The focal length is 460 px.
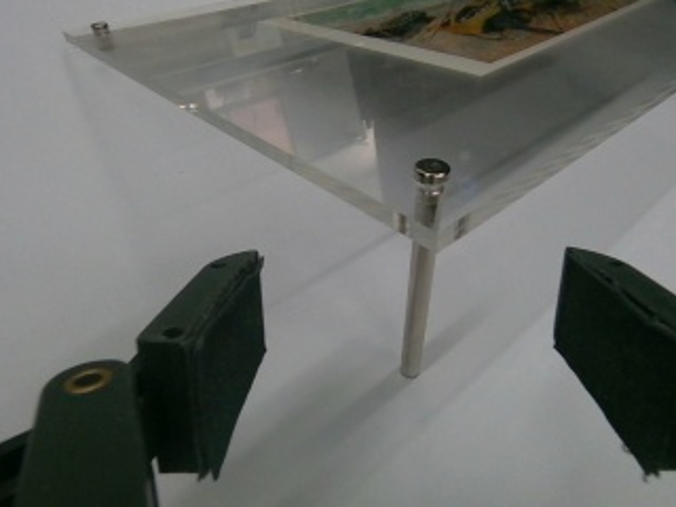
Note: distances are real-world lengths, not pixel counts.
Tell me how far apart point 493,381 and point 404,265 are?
0.167ft

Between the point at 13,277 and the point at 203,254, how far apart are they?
0.195ft

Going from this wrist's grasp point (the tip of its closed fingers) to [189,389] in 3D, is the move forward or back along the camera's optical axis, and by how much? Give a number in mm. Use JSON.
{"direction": "back", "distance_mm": 49}

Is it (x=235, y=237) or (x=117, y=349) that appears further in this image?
(x=235, y=237)

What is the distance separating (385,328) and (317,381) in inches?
1.11

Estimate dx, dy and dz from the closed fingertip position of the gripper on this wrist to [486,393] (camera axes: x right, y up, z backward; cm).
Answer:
(2.9, -3.5, -2.2)

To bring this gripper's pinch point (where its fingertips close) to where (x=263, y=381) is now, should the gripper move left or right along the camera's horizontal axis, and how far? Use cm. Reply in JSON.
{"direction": "left", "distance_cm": 3.8}

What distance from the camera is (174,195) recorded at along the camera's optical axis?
7.17 inches

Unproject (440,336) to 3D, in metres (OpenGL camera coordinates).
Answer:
(0.033, -0.027, -0.148)

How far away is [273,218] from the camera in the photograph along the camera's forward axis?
0.583 ft

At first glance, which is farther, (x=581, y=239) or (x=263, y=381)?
(x=581, y=239)

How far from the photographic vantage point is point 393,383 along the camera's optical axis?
136 millimetres

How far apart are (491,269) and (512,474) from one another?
2.83 inches

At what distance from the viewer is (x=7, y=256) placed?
15.9 cm

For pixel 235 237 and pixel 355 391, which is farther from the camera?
pixel 235 237

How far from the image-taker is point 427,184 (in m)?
0.098

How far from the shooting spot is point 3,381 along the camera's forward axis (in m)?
0.132

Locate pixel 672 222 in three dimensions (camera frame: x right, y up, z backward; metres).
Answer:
(0.144, 0.013, -0.189)

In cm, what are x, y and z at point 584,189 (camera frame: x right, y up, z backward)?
(11.1, 2.9, -20.1)

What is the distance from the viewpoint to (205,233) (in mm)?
170

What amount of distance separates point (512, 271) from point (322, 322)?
0.074 m

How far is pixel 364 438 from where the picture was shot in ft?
0.412

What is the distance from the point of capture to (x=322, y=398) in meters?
0.133

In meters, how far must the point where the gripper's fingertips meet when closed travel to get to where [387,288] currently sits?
0.047

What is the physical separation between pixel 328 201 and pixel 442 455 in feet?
0.338
